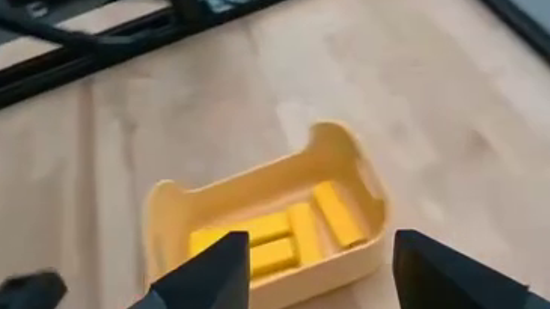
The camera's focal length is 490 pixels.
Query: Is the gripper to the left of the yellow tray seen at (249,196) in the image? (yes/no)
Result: no
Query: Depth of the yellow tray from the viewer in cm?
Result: about 49 cm
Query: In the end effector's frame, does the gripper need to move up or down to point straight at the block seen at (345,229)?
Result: down
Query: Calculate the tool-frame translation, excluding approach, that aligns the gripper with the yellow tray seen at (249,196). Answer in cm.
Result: 4 cm to the left, 15 cm down
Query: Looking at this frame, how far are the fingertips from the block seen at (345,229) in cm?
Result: about 34 cm
